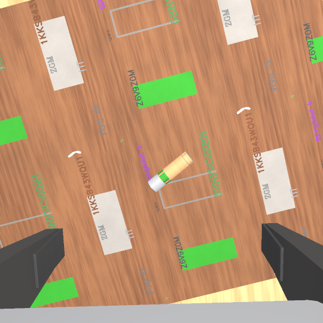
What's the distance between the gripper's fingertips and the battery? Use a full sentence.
The gap between the jaw tips and the battery is about 6 inches.
